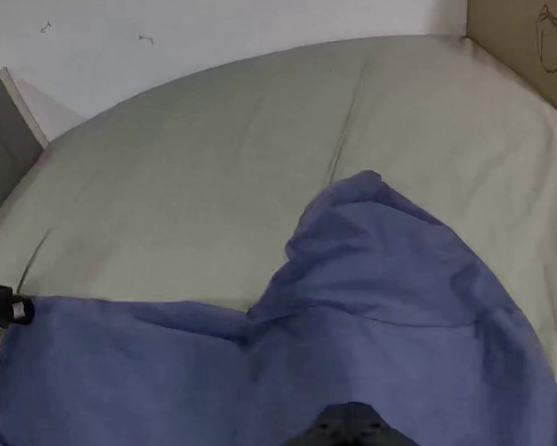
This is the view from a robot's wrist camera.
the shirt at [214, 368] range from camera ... 22 cm
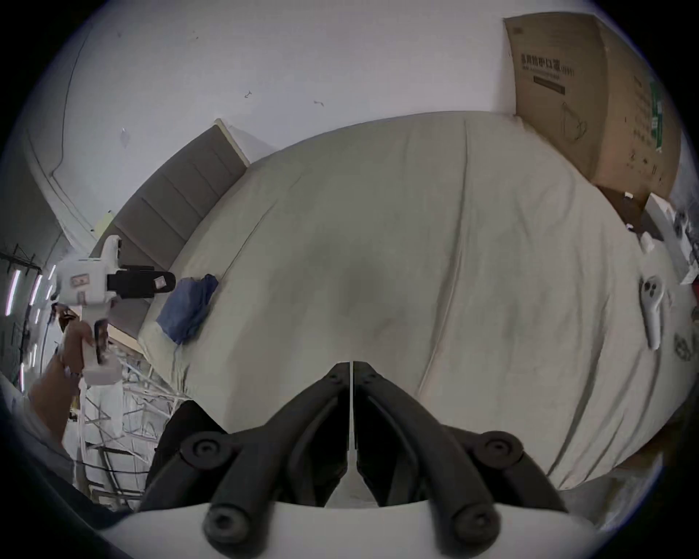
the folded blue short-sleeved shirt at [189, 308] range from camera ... 37 cm
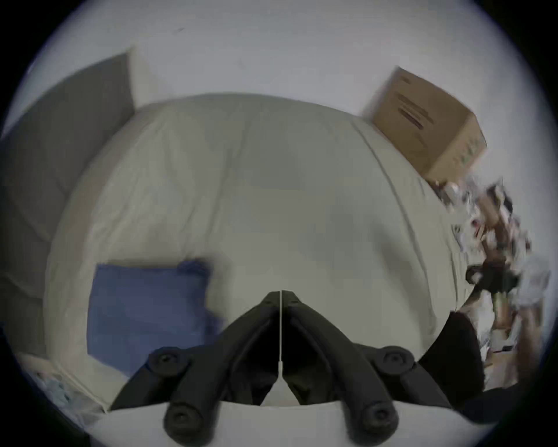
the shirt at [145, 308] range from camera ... 17 cm
